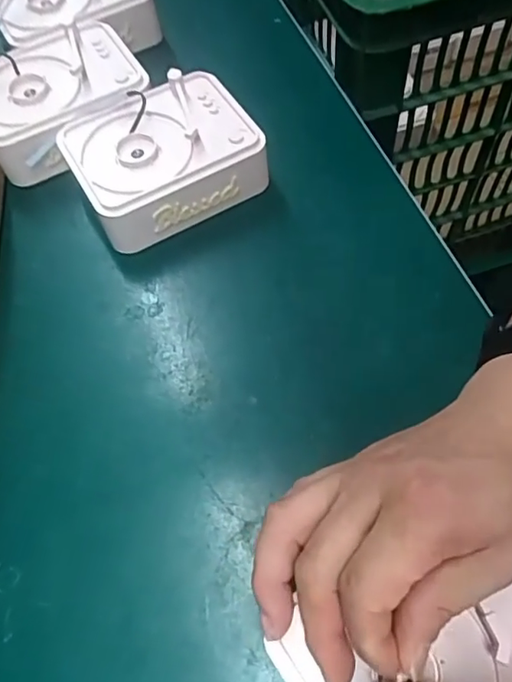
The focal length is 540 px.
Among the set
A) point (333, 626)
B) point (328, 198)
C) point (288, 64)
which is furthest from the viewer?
point (288, 64)

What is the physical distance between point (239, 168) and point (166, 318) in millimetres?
114

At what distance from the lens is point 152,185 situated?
36.2 centimetres

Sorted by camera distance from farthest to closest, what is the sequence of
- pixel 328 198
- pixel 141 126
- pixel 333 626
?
pixel 328 198 → pixel 141 126 → pixel 333 626

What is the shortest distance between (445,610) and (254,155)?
0.30 metres

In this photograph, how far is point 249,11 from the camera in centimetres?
52.4

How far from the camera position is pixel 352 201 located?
42.3cm

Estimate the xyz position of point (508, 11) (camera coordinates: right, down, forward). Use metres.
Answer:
(0.191, -0.248, 0.412)

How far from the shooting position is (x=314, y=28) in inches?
19.99

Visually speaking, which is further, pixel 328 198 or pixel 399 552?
pixel 328 198

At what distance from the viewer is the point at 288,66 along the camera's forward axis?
1.601 ft

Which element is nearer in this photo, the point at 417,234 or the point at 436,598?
the point at 436,598

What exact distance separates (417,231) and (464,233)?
0.34m

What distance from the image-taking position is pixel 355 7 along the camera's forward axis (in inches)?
15.29

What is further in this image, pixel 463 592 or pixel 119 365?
pixel 119 365

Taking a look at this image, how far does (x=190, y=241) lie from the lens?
0.39 metres

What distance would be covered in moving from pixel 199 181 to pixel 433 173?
0.30 metres

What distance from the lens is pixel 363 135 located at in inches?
17.22

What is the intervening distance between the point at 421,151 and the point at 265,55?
0.555 ft

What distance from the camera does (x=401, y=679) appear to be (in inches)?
7.96

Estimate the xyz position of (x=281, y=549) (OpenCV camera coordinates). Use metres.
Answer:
(0.011, 0.089, 0.227)

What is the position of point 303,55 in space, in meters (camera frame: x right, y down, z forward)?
(0.042, -0.252, 0.490)

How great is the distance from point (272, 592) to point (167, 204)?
0.831 ft
